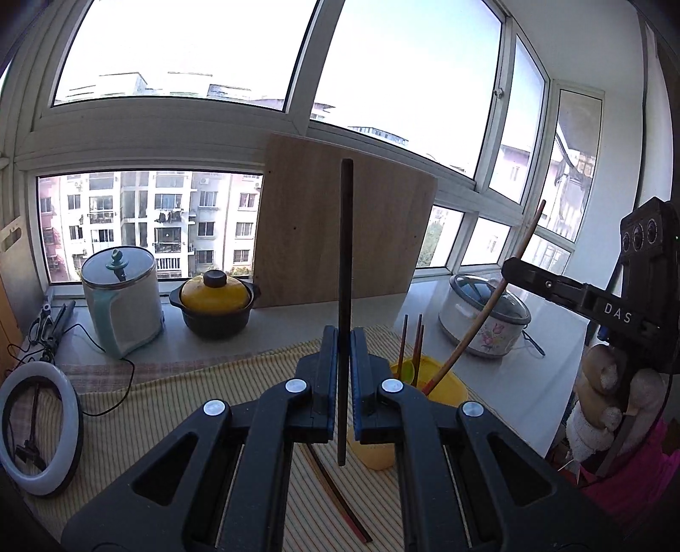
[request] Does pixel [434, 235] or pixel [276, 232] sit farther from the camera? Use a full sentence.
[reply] Checking pixel [434, 235] against pixel [276, 232], the farther from the camera turns out to be pixel [434, 235].
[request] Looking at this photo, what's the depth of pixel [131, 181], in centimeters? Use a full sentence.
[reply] The distance from the camera to pixel [131, 181] is 42.4 cm.
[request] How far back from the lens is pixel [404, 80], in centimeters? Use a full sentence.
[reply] The scene depth at pixel [404, 80] is 65.6 cm.
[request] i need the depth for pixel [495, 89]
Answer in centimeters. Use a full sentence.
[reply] The depth of pixel [495, 89] is 84.7 cm.
